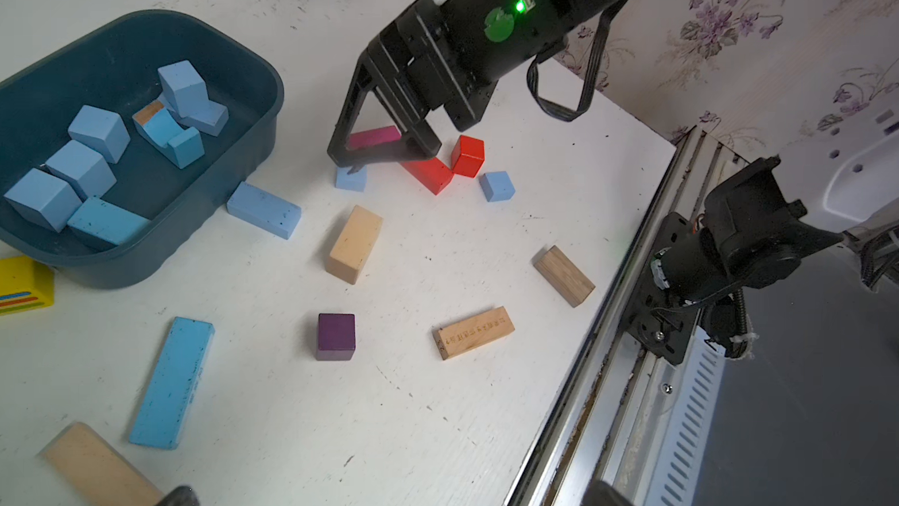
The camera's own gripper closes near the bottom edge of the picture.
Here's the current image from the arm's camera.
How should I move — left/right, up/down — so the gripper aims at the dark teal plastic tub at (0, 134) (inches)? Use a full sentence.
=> Aligning the claw with the dark teal plastic tub at (0, 134) in the gripper's own frame takes 11.9 inches left and 1.9 inches up.
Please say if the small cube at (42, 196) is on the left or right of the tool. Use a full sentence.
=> The lateral correction needed for the small cube at (42, 196) is to the left.
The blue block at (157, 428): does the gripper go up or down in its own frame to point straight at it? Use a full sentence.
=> For pointing at the blue block at (157, 428), the required vertical shift in gripper coordinates is down.
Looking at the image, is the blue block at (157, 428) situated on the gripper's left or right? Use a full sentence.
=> To line up with the blue block at (157, 428), the gripper must shift left.
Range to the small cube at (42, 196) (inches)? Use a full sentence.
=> The distance from the camera to the small cube at (42, 196) comes out to 11.6 inches.
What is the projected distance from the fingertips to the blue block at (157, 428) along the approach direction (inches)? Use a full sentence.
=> Ignoring sideways offset, the blue block at (157, 428) is ahead of the fingertips along the approach axis by 5.3 inches.
